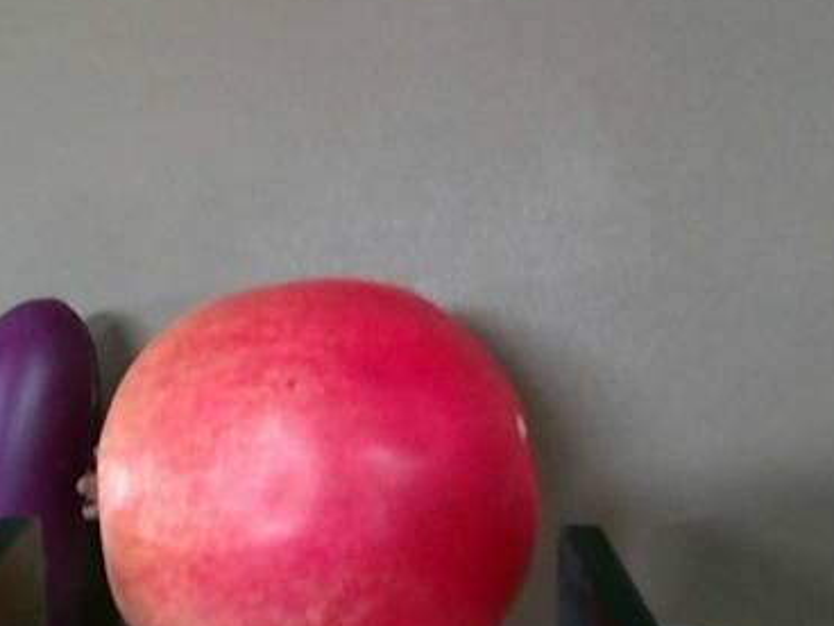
Robot, is the eggplant under 4 centimeters from your finger tips? Reply YES or NO.
=> NO
Would you say the end effector should go up or down, in its camera view, to point directly at the pomegranate?
=> up
How much left-right adjustment before the fingers are lined up with the pomegranate? Give it in centimetres.
=> right by 0.3 centimeters
